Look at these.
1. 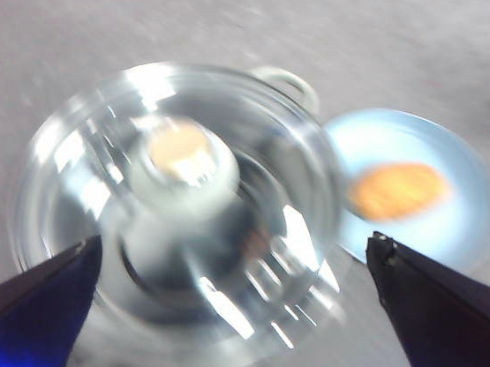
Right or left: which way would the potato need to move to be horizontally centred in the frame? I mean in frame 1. left
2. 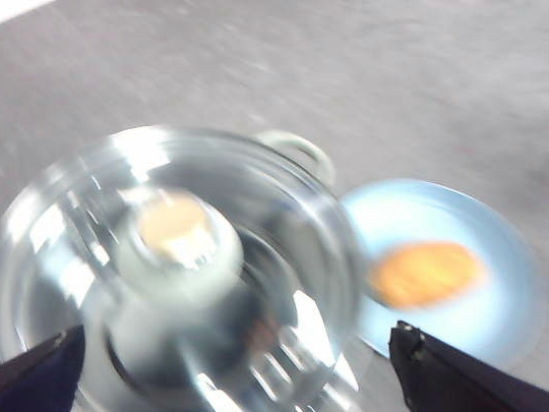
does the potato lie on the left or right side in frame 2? right
